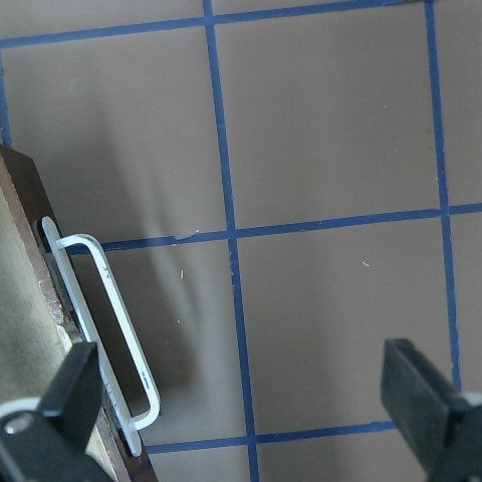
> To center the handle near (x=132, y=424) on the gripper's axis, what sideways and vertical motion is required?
left 76 mm, down 155 mm
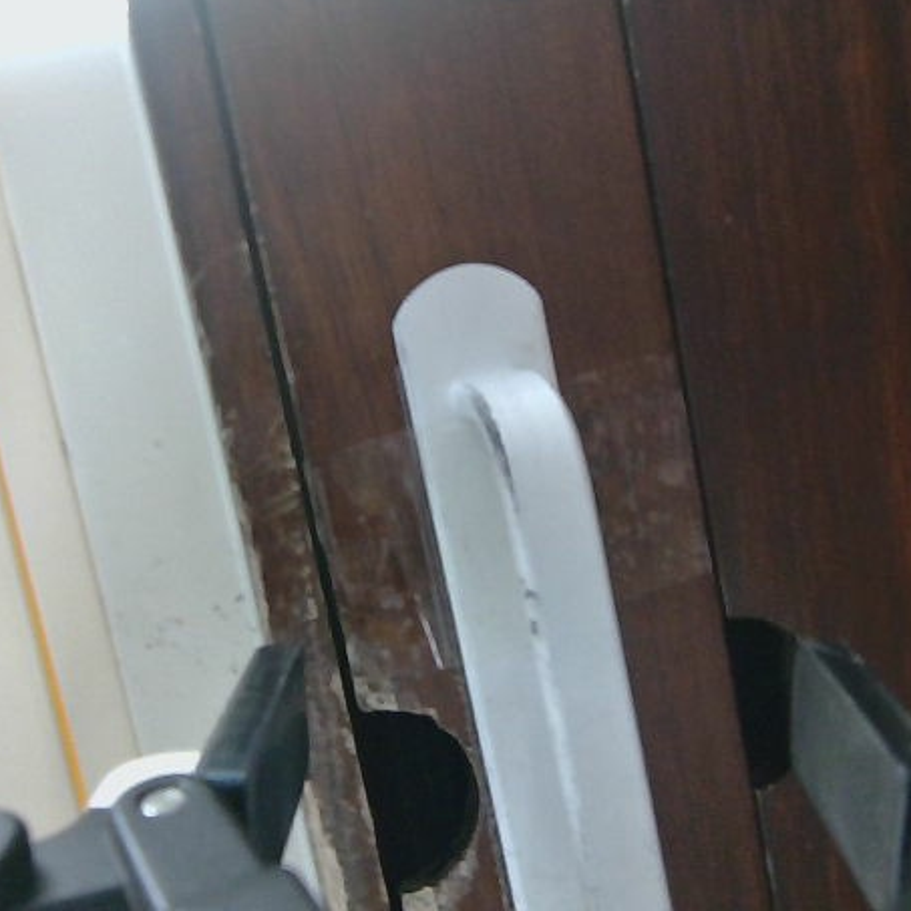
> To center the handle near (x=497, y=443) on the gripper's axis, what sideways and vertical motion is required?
left 9 mm, up 37 mm
